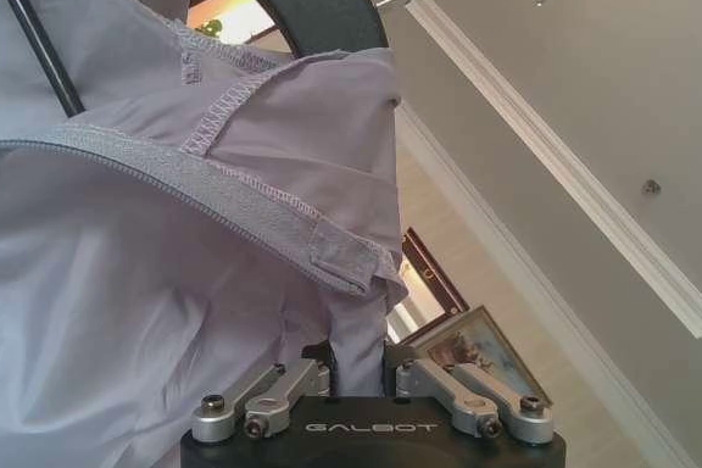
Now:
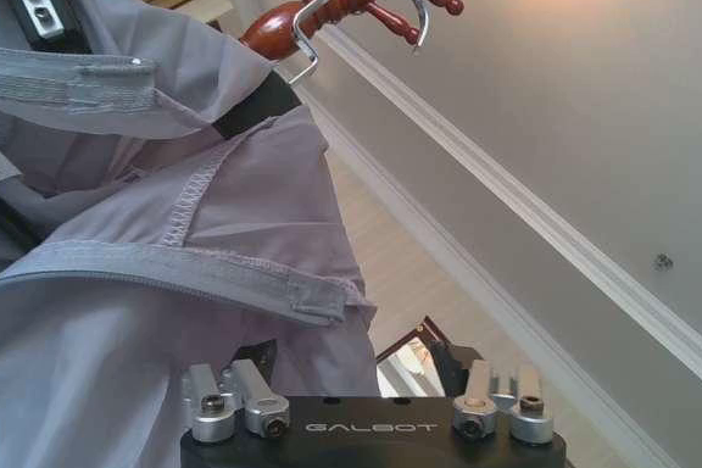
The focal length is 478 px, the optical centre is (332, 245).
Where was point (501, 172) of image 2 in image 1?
[503, 83]
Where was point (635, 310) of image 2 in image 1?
[615, 235]
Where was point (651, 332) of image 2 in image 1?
[626, 257]
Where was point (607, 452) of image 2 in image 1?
[565, 366]
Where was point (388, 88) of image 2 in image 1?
out of view
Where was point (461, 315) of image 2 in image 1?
[444, 229]
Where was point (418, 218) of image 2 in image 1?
[412, 128]
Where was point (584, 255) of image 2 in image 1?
[574, 176]
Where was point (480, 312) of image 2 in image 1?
[464, 228]
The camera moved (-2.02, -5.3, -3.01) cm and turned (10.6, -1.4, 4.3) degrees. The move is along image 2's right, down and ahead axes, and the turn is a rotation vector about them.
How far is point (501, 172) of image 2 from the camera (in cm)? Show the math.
Same point in image 1: (503, 83)
Lens distortion: small
With the camera's turn undone = (503, 83) rotated by (-10.6, 1.4, -4.3) degrees = (499, 164)
Parallax in y = 164 - 172 = -8 px, too small to triangulate
Depth ~ 307.2 cm
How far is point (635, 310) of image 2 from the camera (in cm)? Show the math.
Same point in image 1: (615, 235)
Lens distortion: small
With the camera's turn undone = (615, 235) rotated by (-10.6, 1.4, -4.3) degrees = (636, 302)
Parallax in y = 302 - 310 = -8 px, too small to triangulate
Depth ~ 258.5 cm
